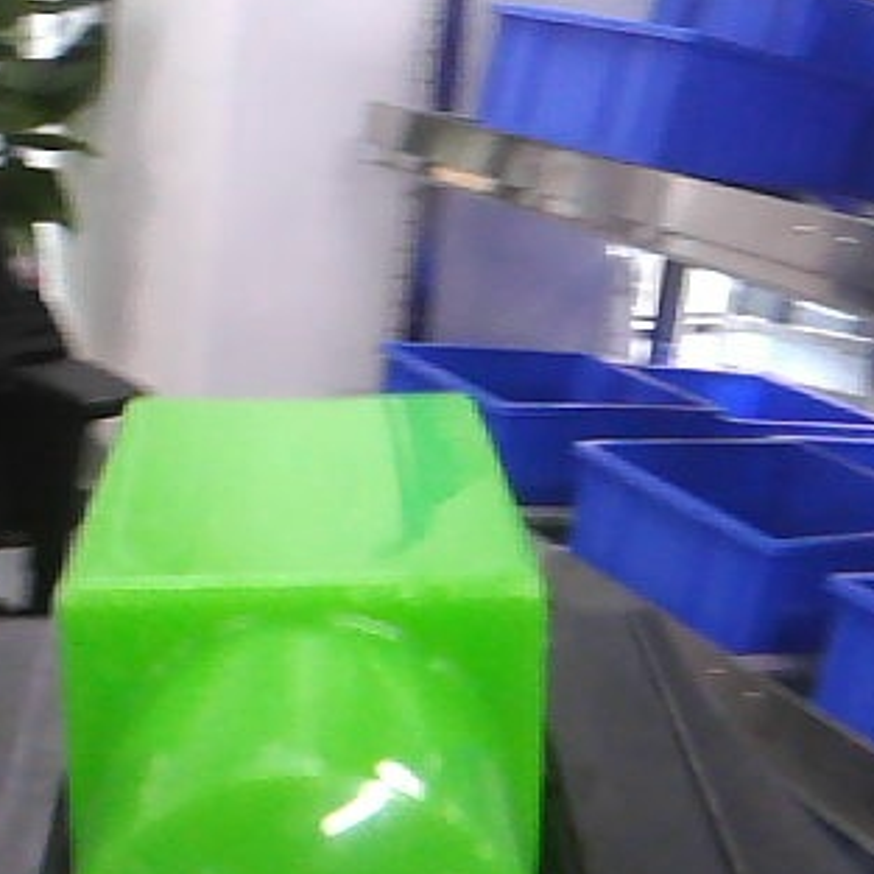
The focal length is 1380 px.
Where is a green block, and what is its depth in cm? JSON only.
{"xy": [305, 543], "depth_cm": 8.9}
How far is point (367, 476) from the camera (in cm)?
9.9
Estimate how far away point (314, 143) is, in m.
2.425
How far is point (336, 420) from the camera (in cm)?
10.9
